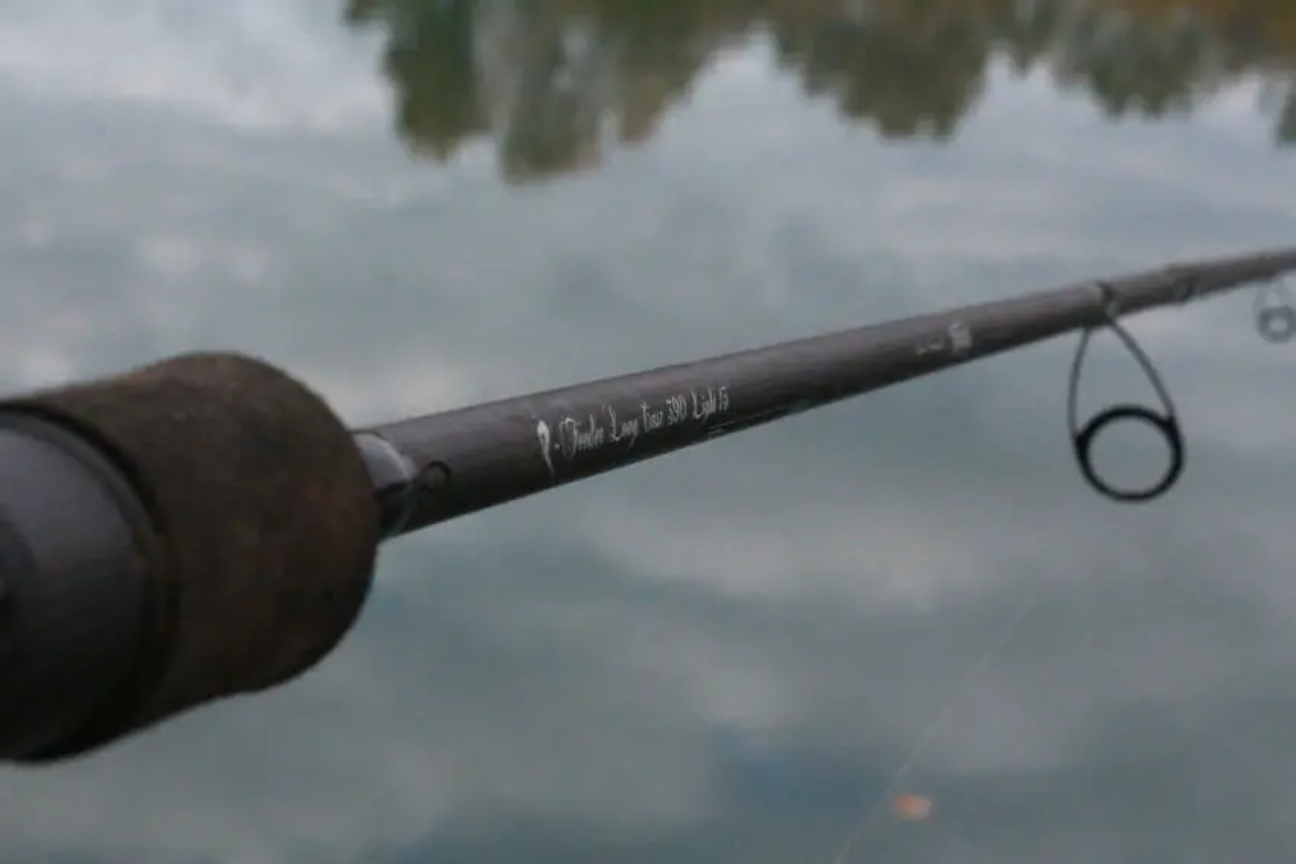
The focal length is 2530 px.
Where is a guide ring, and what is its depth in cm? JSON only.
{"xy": [1122, 415], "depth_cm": 51.7}
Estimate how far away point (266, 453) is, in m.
0.290
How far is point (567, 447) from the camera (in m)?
0.337
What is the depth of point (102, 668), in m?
0.277
